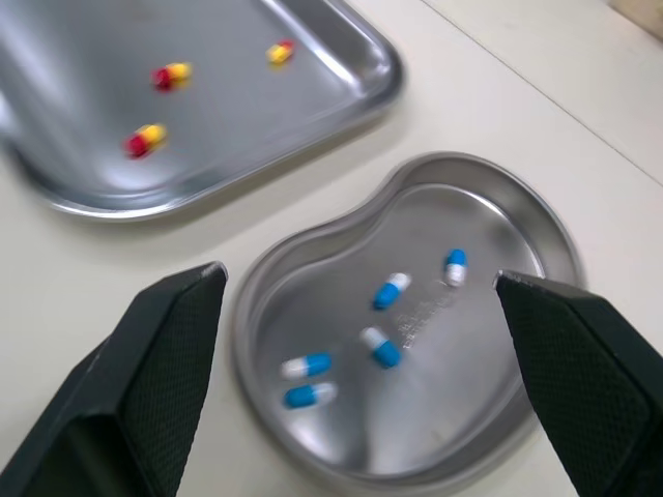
How much jaw opening does the tray at (418,427) require?
Answer:
The width of the tray at (418,427) is 11.0 cm.
closer to camera: the blue-white capsule at (399,282) or the tray at (418,427)?
Answer:
Between the blue-white capsule at (399,282) and the tray at (418,427), the lens is nearest to the tray.
